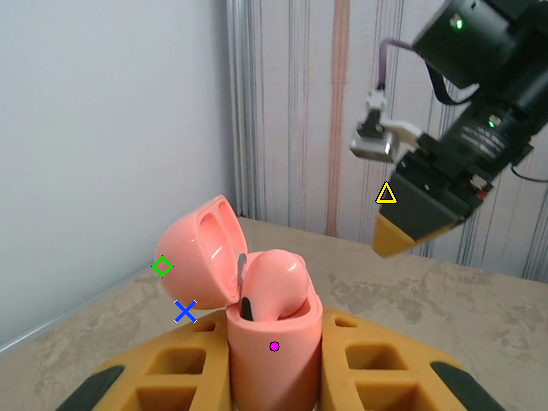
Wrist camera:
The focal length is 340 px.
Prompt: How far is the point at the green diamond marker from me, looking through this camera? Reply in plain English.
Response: The camera sees the point at the green diamond marker at a depth of 7.0 cm.

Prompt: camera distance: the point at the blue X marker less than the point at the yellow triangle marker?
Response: No.

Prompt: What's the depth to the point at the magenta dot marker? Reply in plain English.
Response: The camera sees the point at the magenta dot marker at a depth of 6.5 cm.

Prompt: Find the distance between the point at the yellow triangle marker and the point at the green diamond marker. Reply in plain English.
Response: The distance separating the point at the yellow triangle marker and the point at the green diamond marker is roughly 23.6 cm.

